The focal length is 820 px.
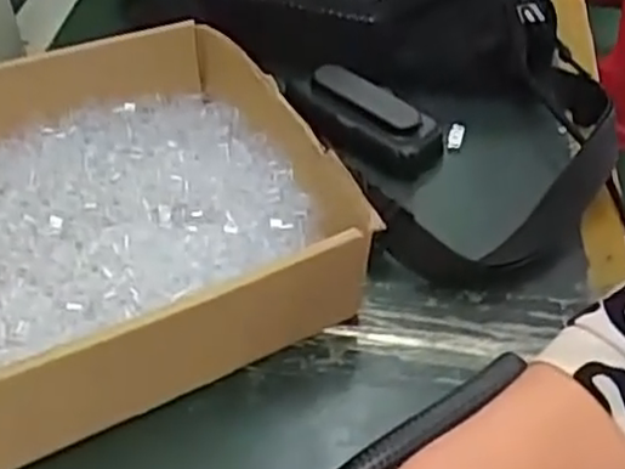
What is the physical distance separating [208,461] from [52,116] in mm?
222

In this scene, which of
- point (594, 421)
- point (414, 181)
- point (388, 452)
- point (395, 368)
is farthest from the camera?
point (414, 181)

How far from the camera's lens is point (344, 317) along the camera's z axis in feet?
1.435

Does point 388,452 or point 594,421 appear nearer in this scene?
point 594,421

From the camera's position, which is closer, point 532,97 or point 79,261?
point 79,261

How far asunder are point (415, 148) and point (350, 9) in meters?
0.110

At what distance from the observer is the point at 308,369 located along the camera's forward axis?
42.1cm

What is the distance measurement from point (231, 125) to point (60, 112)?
0.098 meters

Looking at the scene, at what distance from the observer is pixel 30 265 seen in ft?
1.399

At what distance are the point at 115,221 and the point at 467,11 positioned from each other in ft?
0.900

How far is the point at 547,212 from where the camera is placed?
0.477 metres

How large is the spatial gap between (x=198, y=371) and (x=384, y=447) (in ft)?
0.312

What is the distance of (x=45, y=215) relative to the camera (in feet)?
1.484

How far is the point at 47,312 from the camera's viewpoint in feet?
1.330

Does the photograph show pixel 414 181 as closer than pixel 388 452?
No

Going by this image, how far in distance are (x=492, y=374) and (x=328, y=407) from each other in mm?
81

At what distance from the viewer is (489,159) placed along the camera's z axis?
0.533 m

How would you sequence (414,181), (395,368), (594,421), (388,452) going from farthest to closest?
(414,181), (395,368), (388,452), (594,421)

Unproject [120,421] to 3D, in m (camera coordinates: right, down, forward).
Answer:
(-0.087, 0.085, 0.394)

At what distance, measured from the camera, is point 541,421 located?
32.6cm

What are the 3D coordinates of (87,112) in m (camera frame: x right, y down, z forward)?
(-0.129, -0.071, 0.488)

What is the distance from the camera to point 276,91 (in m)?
0.460

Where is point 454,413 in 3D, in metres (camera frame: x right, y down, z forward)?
(0.067, 0.084, 0.386)
